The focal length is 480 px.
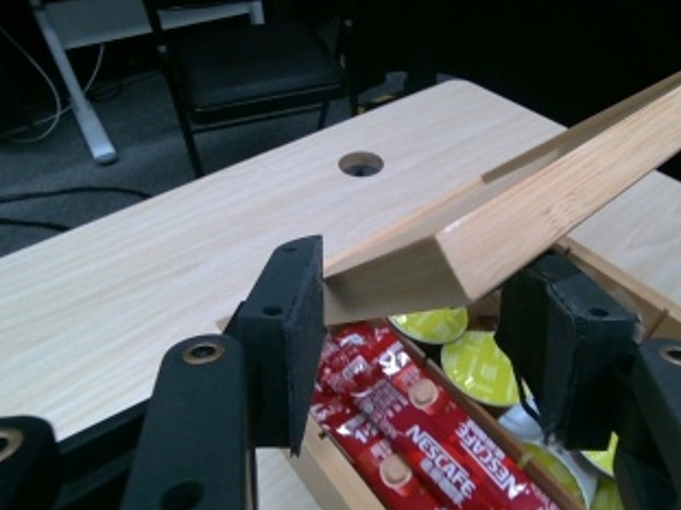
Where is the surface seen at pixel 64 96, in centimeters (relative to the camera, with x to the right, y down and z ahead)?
(-108.8, -62.8, 194.9)

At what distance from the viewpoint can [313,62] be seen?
122.2cm

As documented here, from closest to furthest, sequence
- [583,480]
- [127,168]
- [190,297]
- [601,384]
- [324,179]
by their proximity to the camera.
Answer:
[601,384] → [583,480] → [190,297] → [324,179] → [127,168]

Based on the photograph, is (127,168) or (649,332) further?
(127,168)

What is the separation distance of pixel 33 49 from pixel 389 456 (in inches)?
83.47

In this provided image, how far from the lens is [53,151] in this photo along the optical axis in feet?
5.770

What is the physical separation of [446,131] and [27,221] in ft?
4.632

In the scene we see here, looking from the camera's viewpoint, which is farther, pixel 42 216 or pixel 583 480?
pixel 42 216

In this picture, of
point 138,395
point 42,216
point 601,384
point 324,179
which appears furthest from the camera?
point 42,216

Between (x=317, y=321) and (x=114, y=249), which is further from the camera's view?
(x=114, y=249)

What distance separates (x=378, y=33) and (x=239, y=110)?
0.822m

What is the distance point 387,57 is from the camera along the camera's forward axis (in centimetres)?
180.1

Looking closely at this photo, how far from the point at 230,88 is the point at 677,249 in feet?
3.272

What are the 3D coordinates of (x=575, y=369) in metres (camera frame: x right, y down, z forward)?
(0.037, 0.018, 0.072)

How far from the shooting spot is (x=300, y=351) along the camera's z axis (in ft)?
0.262

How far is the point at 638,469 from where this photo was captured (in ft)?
0.212

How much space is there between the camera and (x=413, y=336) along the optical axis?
266mm

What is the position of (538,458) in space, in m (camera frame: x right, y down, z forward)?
(0.099, 0.102, 0.229)

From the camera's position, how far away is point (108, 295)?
1.316 feet

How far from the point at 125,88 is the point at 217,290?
2042mm

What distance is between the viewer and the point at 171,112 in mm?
1954

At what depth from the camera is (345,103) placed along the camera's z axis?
1973mm

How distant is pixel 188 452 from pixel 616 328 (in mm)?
62
